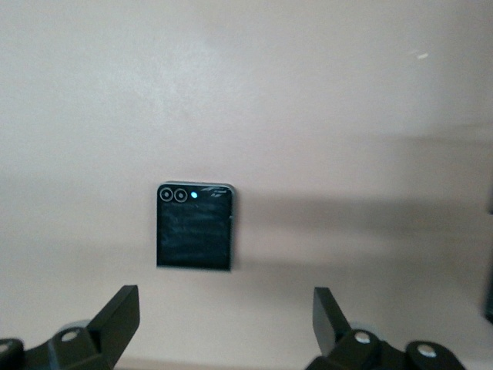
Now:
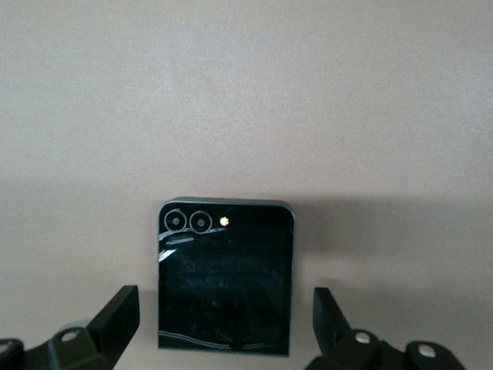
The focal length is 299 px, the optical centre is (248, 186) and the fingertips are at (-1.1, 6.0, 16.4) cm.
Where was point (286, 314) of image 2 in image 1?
[228, 248]
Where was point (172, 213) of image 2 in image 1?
[164, 190]
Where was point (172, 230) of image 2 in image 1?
[165, 199]
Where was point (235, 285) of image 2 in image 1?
[200, 231]
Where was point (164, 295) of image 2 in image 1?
[160, 237]
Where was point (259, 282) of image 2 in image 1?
[213, 230]
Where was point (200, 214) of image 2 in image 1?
[180, 191]
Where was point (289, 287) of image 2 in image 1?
[229, 231]
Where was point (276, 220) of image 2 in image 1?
[223, 194]
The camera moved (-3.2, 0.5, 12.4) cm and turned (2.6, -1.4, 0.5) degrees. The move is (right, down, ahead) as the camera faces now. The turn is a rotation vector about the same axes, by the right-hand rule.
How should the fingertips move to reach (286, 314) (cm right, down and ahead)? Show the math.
In image 1: (228, 248)
Lens distortion: small
Without the rotation = (228, 248) rotated by (-2.6, 1.4, -0.5) degrees = (236, 262)
Disparity in y = 262 - 314 = -52 px
Pixels from centre = 262 - 186 = 76 px
Depth = (focal length * move down - pixels from centre * move ahead) / disparity = (299 * 0.5 - 76 * 12.4) / (-52) = (149.5 - 942.4) / (-52) = -792.9 / (-52) = 15.2 cm
Right of the camera = (x - centre x) * depth / focal length = (286 - 248) * 15.2 / 299 = 1.9 cm
Down from the camera = (y - centre y) * depth / focal length = (314 - 186) * 15.2 / 299 = 6.5 cm
Offset = (right, down, depth) - fingertips = (1.9, 6.5, 15.2) - (-1.1, 6.0, 16.4) = (3.0, 0.5, -1.2) cm
Between the fingers? maybe
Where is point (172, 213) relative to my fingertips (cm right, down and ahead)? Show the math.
In image 1: (164, 190)
Lens distortion: small
Without the rotation = (164, 190) rotated by (-2.6, 1.4, -0.5) degrees = (172, 204)
Disparity in y = 204 - 213 = -9 px, too small to triangulate
Depth by eye ≈ 15.6 cm
Right of the camera = (x - centre x) * depth / focal length = (172 - 248) * 15.6 / 299 = -4.0 cm
Down from the camera = (y - centre y) * depth / focal length = (213 - 186) * 15.6 / 299 = 1.4 cm
Offset = (right, down, depth) - fingertips = (-4.0, 1.4, 15.6) - (-1.1, 6.0, 16.4) = (-2.9, -4.6, -0.8) cm
Between the fingers? no
